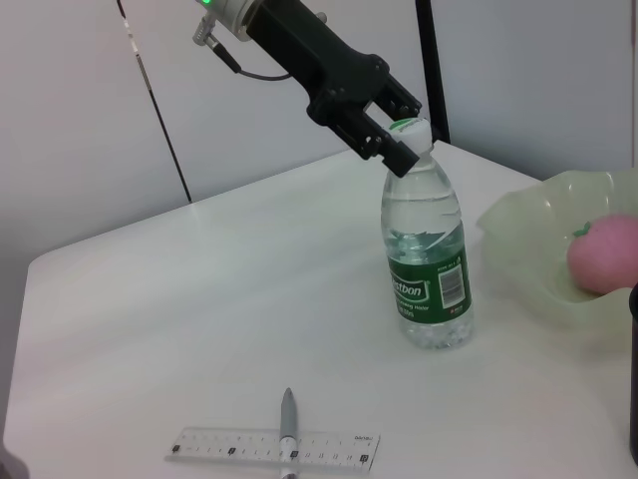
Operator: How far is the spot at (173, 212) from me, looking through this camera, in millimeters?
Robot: 854 millimeters
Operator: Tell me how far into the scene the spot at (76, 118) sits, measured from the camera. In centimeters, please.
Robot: 78.2 centimeters
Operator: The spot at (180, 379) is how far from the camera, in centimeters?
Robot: 51.2 centimeters
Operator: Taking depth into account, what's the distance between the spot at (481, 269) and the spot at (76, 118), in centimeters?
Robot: 54.7 centimeters
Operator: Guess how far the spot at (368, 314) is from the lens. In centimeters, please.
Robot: 53.6 centimeters
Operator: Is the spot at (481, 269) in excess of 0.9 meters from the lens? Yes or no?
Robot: no
